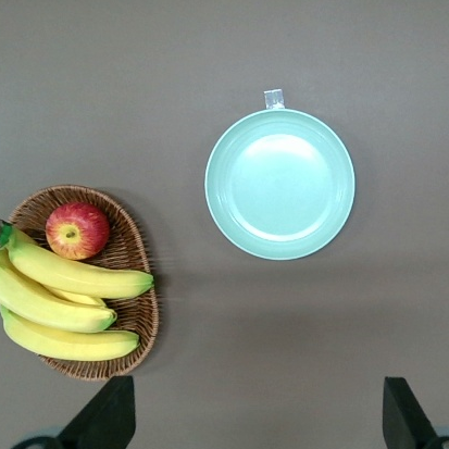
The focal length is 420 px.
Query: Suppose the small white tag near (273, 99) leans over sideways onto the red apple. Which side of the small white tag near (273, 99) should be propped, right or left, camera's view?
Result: Left.
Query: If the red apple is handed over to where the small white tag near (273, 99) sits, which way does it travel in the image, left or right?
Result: Right.
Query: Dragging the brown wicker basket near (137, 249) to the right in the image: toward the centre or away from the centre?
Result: Toward the centre.
